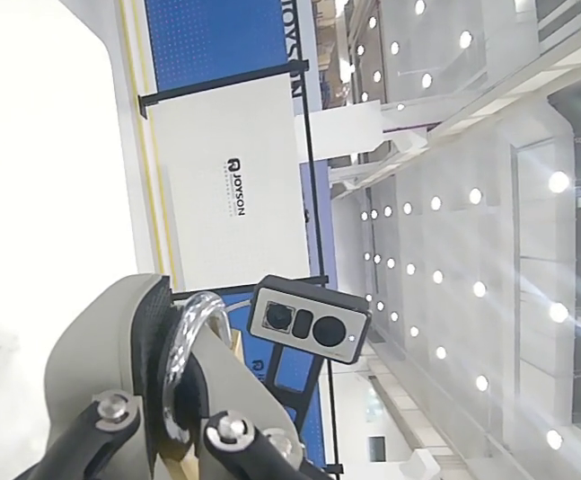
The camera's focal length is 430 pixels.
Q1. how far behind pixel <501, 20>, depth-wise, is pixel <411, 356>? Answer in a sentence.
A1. The depth gap between pixel <501, 20> and the farther pixel <411, 356> is 7.8 feet.

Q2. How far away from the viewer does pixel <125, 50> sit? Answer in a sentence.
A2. Pixel <125, 50> sits 9.5 feet from the camera.

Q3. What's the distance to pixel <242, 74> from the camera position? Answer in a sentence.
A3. In camera coordinates, pixel <242, 74> has a depth of 10.2 feet.

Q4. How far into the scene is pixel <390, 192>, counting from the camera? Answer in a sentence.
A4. The scene depth at pixel <390, 192> is 28.6 feet.

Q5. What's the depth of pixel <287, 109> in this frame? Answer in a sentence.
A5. Along the camera's viewing axis, pixel <287, 109> is 10.3 feet out.

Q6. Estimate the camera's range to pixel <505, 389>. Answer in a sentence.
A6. Looking through the camera, pixel <505, 389> is about 21.7 feet away.

